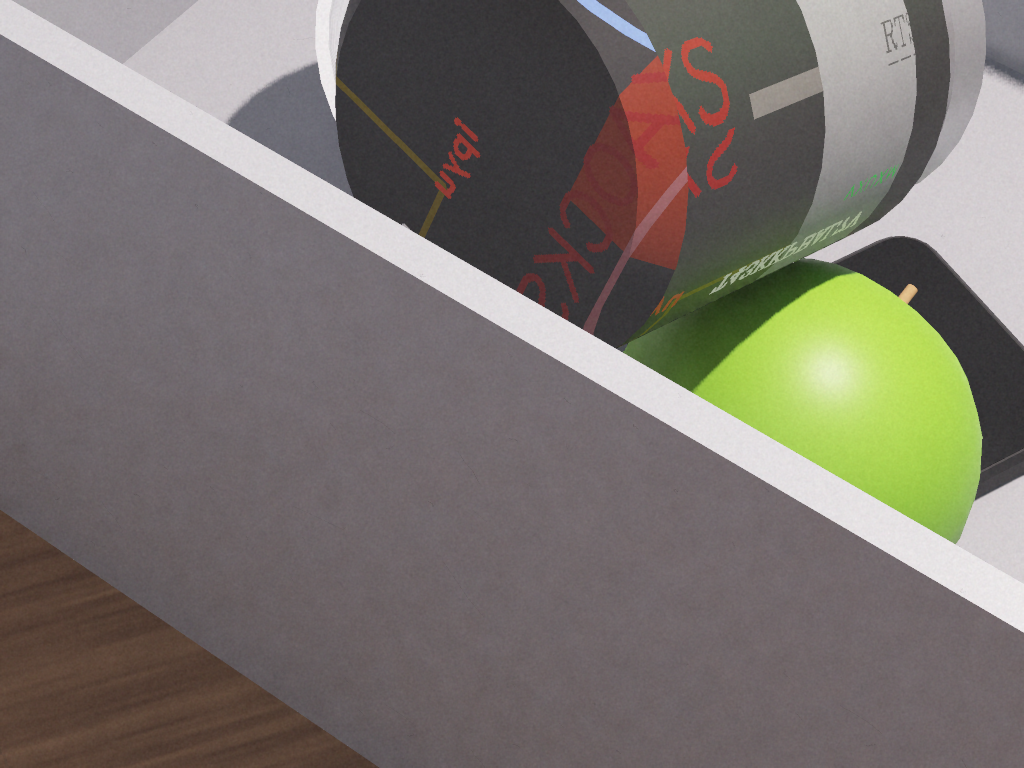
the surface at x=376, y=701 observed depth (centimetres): 51.8
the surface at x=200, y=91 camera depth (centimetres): 65.7
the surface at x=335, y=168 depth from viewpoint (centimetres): 64.0
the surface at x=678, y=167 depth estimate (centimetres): 43.5
